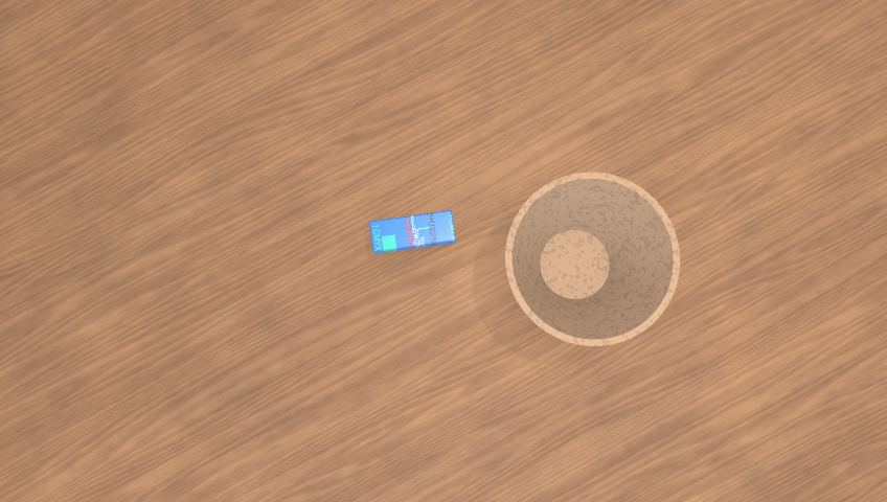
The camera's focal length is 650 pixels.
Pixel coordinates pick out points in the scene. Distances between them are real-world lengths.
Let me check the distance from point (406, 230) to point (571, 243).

123mm

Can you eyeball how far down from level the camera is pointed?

85°

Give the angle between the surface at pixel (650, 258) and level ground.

65°

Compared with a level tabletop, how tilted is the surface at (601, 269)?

0°

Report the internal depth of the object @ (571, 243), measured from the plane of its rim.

58mm

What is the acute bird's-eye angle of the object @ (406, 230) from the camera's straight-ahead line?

82°

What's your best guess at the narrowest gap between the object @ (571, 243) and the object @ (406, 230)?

48mm

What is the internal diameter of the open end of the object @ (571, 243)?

105mm

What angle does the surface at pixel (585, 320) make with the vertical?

25°

